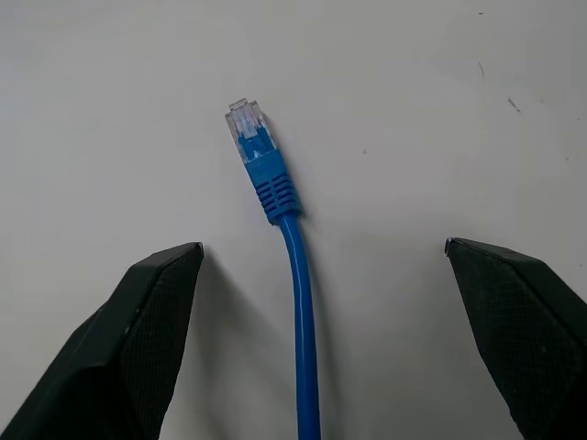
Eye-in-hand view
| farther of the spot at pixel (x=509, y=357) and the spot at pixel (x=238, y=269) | spot at pixel (x=238, y=269) |
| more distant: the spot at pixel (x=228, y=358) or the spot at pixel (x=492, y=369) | spot at pixel (x=228, y=358) |
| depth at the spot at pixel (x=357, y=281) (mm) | 102 |
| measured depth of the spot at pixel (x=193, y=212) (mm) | 110 |
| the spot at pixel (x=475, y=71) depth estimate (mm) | 119 |
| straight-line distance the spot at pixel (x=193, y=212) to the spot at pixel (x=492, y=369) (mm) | 87 |
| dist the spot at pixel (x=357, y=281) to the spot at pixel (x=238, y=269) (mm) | 34 |
